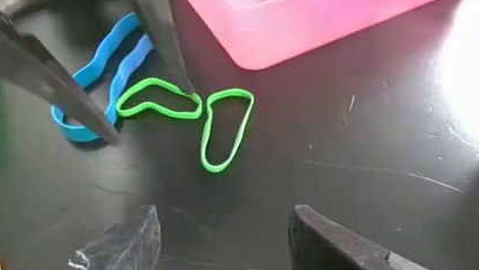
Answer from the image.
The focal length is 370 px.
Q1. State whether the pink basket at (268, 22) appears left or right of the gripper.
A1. Right

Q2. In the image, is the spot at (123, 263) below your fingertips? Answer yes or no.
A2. Yes

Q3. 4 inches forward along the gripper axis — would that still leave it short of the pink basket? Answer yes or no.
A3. Yes

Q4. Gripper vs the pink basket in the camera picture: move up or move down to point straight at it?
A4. Up

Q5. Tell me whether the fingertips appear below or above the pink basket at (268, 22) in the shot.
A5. Below

